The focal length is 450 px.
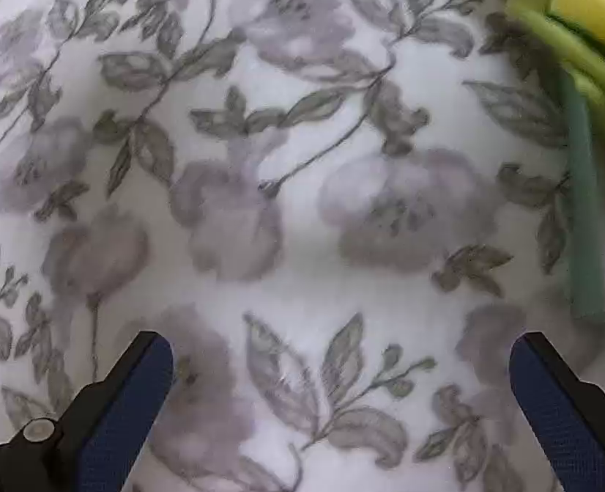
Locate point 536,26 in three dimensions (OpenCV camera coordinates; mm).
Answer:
(103, -97, 163)

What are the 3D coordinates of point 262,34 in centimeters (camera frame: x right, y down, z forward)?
(-2.3, -11.5, 22.5)

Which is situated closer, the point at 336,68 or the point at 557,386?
the point at 557,386

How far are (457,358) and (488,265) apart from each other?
4.2 cm

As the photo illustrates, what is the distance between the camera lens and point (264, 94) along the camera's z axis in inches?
8.48

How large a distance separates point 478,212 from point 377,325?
0.218 feet

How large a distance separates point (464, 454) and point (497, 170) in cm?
12.7

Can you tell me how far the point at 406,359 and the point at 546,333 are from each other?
0.205ft

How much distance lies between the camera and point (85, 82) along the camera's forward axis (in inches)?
9.31

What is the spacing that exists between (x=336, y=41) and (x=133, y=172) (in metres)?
0.125

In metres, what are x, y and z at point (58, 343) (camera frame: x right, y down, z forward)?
(-0.123, 0.051, 0.200)

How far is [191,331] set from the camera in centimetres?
19.2

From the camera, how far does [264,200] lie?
20.2 centimetres

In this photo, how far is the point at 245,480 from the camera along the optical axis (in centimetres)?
17.3

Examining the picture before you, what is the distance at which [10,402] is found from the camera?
0.196m

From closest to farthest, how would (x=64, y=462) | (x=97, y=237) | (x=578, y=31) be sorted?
(x=64, y=462) → (x=578, y=31) → (x=97, y=237)

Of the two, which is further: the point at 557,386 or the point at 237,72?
the point at 237,72

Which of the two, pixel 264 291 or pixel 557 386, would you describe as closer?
pixel 557 386

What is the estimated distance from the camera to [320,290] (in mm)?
189

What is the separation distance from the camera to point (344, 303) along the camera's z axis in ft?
0.611

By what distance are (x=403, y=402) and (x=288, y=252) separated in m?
0.080

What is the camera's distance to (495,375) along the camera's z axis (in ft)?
0.557

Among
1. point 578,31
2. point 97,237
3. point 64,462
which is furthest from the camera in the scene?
point 97,237
